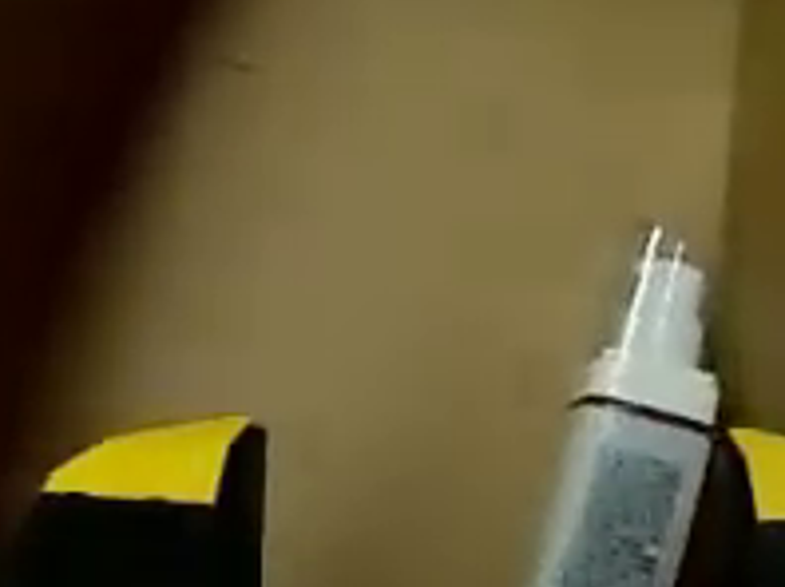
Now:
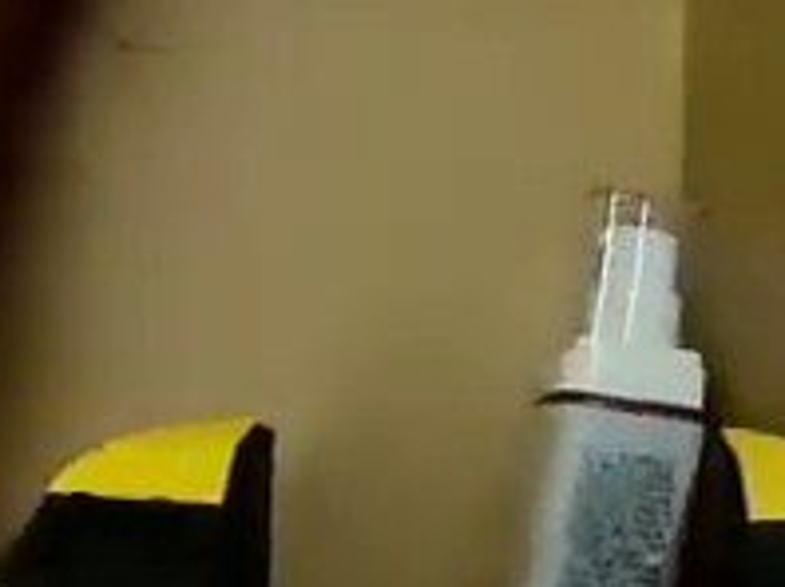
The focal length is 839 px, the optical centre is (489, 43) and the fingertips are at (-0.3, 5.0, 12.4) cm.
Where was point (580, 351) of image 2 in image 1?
[608, 360]
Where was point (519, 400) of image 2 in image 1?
[551, 402]
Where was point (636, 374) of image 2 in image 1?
[657, 387]
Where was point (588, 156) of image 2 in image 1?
[638, 194]
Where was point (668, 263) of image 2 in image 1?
[693, 293]
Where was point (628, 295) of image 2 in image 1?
[656, 317]
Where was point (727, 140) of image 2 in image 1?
[762, 190]
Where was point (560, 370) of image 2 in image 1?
[589, 377]
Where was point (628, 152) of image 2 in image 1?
[674, 193]
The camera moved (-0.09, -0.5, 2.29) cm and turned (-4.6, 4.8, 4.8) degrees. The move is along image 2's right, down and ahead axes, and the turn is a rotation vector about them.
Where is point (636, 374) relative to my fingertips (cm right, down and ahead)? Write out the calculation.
Same point in image 1: (657, 387)
Lens distortion: significant, but it mostly cancels in the depth
With the camera's turn undone = (657, 387) rotated by (4.6, -4.8, -4.8) degrees = (605, 295)
Disparity in y = 295 - 374 = -79 px
Pixels from centre = 295 - 43 = 252 px
Depth = (focal length · move down - pixels from centre · move ahead) / disparity = (839 · (-0.5) - 252 · 2.29) / (-79) = (-419.5 - 577.08) / (-79) = -996.58 / (-79) = 12.6 cm
Right of the camera ≈ 2.4 cm
Down from the camera ≈ 5.3 cm
Offset = (right, down, depth) - fingertips = (2.4, 5.3, 12.6) - (-0.3, 5.0, 12.4) = (2.7, 0.3, 0.2) cm
Would the fingertips close on that exact spot? maybe
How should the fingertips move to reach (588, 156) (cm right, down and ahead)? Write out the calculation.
Same point in image 1: (638, 194)
Lens distortion: too large to triangulate
Depth ≈ 18.3 cm
Right of the camera = (x - centre x) · depth / focal length = (588 - 489) · 18.3 / 839 = 2.2 cm
Down from the camera = (y - centre y) · depth / focal length = (156 - 43) · 18.3 / 839 = 2.5 cm
Offset = (right, down, depth) - fingertips = (2.2, 2.5, 18.3) - (-0.3, 5.0, 12.4) = (2.5, -2.5, 5.9) cm
Would the fingertips close on that exact spot? no
